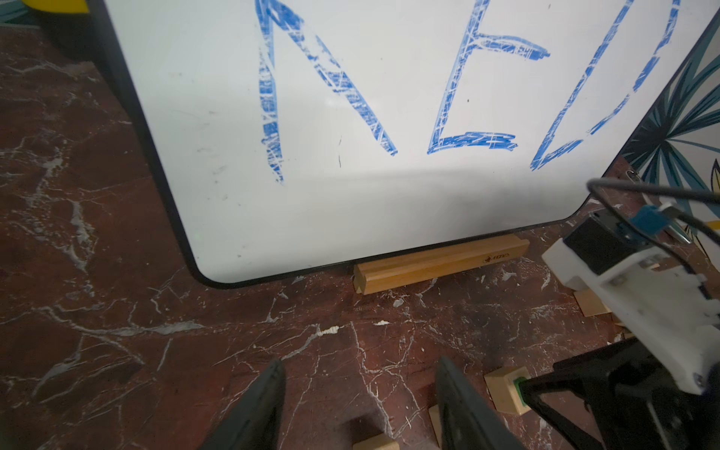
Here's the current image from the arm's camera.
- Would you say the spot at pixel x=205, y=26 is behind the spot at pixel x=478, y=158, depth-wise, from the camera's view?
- No.
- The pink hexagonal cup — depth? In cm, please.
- No pink hexagonal cup in view, so I can't say.
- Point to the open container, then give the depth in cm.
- I'd need a view that shows the open container, and this one doesn't.
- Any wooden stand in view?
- Yes.
